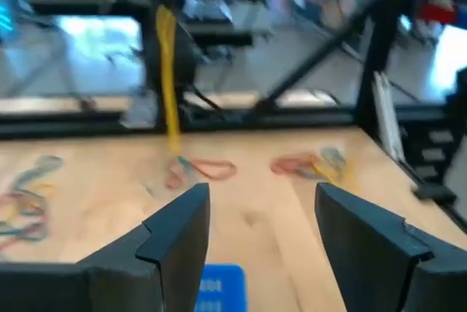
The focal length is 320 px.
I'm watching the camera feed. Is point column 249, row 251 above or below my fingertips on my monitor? Below
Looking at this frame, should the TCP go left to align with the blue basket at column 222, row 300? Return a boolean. True
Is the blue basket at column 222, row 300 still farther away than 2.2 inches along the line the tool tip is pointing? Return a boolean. True
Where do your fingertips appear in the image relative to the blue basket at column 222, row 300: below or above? Above
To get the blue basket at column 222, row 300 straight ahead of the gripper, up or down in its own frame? Down
